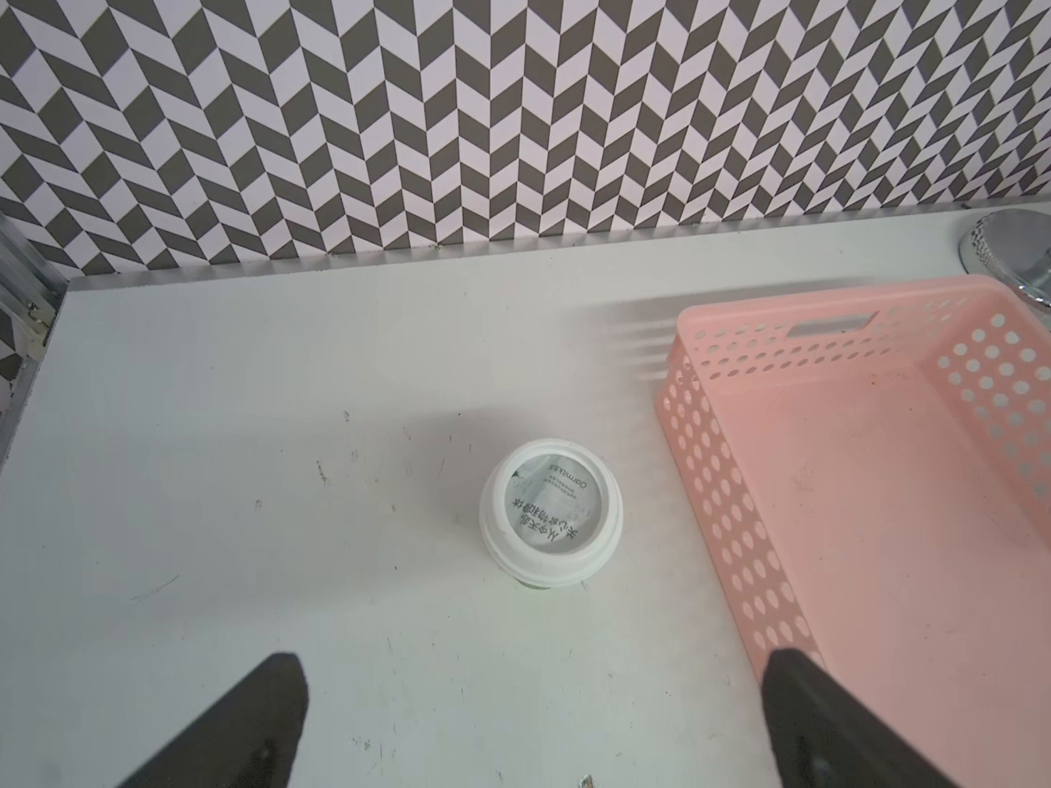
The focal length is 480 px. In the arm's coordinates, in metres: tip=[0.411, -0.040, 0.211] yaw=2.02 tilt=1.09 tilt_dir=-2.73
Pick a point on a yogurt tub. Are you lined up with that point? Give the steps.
Yogurt tub: pixel (552, 495)
Going straight down, the gripper lands at: (483, 716)
Error right in the picture ≈ 0.032 m
Error up in the picture ≈ 0.088 m
Picture right, in the arm's axes = (cos(yaw), sin(yaw)) = (cos(2.02), sin(2.02)) = (-0.434, 0.901)
Picture up, in the arm's axes = (-sin(yaw), cos(yaw)) = (-0.901, -0.434)
Move = error right × picture right + error up × picture up = 0.032 × (-0.434, 0.901) + 0.088 × (-0.901, -0.434) = (-0.093, -0.009) m
Target = tip + move = (0.411, -0.040) + (-0.093, -0.009) = (0.318, -0.049) m
Distance to move = √((-0.093)² + (-0.009)²) = 0.093 m
Lined up (within 0.02 m)? 0.093 ≥ 0.02, so no
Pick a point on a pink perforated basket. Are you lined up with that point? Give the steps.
Pink perforated basket: pixel (918, 474)
Going straight down, the gripper lands at: (483, 716)
Error right in the picture ≈ 0.314 m
Error up in the picture ≈ 0.140 m
Picture right, in the arm's axes = (cos(yaw), sin(yaw)) = (cos(2.02), sin(2.02)) = (-0.434, 0.901)
Picture up, in the arm's axes = (-sin(yaw), cos(yaw)) = (-0.901, -0.434)
Move = error right × picture right + error up × picture up = 0.314 × (-0.434, 0.901) + 0.140 × (-0.901, -0.434) = (-0.262, 0.222) m
Target = tip + move = (0.411, -0.040) + (-0.262, 0.222) = (0.149, 0.182) m
Distance to move = √((-0.262)² + 0.222²) = 0.343 m
Lined up (within 0.02 m)? 0.343 ≥ 0.02, so no
